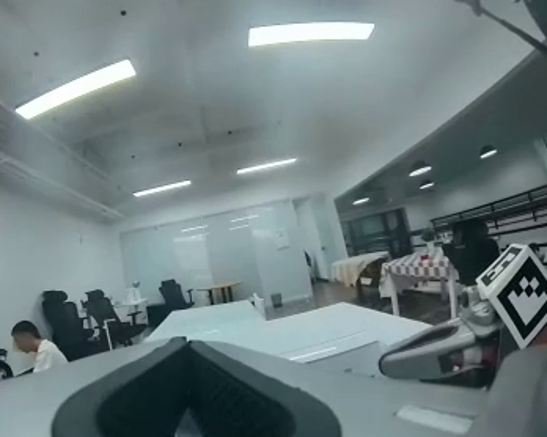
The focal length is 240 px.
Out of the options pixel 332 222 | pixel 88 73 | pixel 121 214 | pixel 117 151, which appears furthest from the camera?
pixel 332 222

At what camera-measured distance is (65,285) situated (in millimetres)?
2949

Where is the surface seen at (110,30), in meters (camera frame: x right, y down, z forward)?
(-1.575, -2.148, 1.782)

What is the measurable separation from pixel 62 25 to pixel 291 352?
10.537 ft

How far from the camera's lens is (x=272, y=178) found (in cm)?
636.7

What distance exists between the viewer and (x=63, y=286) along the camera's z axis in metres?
2.897

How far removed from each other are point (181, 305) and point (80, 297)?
226.2cm

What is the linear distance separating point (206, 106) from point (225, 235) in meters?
3.155

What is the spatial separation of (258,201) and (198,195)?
1.561 meters

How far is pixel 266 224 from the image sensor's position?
6146mm

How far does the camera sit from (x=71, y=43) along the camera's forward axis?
64.02 inches

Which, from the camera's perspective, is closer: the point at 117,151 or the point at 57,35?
the point at 57,35

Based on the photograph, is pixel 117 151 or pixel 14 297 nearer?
pixel 14 297

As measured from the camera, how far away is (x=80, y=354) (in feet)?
6.651

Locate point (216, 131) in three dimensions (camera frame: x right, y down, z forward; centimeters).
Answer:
(-113.4, -187.6, 480.8)

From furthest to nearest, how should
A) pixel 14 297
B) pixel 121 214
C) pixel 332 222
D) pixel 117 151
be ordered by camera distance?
pixel 332 222
pixel 121 214
pixel 117 151
pixel 14 297

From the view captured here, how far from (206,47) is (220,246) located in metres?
4.357

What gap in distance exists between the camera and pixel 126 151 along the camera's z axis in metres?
4.273

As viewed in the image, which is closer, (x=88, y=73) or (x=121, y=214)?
(x=88, y=73)

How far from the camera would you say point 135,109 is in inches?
126.91

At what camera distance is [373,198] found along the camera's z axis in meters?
7.134

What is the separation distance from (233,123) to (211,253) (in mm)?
3135

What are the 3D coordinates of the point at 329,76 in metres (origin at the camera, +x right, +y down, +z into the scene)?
(1.109, -2.467, 4.056)
